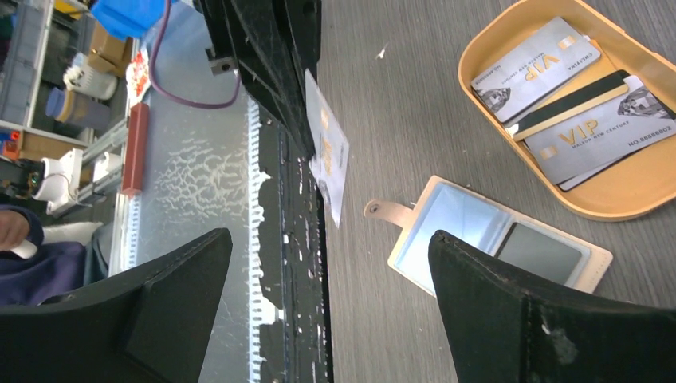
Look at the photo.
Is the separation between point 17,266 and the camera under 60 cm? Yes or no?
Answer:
No
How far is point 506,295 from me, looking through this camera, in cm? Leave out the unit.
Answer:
8.2
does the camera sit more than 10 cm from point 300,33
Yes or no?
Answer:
Yes
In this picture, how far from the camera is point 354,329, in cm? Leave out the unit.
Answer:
37.0
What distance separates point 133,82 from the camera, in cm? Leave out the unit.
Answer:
83.3
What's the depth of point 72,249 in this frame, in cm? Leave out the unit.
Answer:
96.4
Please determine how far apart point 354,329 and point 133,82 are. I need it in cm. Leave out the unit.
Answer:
80.6
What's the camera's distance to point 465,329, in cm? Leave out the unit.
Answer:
10.8
